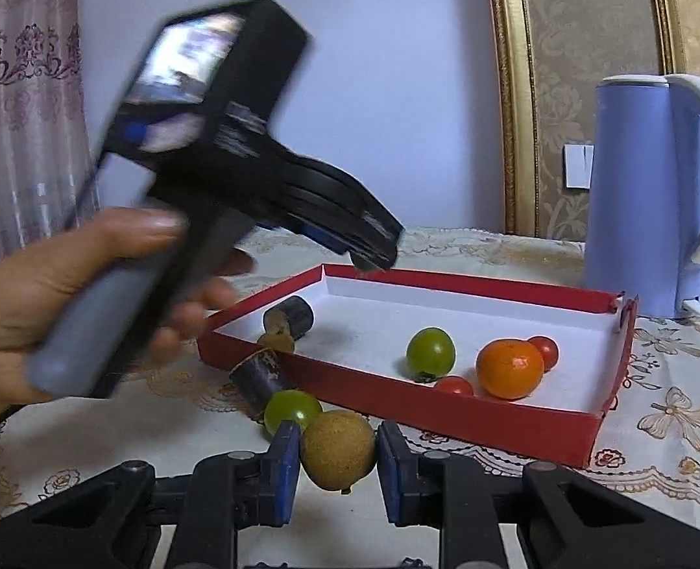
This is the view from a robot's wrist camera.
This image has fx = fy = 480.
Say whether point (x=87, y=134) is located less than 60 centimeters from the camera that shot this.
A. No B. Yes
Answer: A
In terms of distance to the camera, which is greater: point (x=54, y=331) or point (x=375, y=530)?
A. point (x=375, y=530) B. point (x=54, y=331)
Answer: A
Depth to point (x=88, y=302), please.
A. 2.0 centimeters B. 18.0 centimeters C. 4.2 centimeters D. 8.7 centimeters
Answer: B
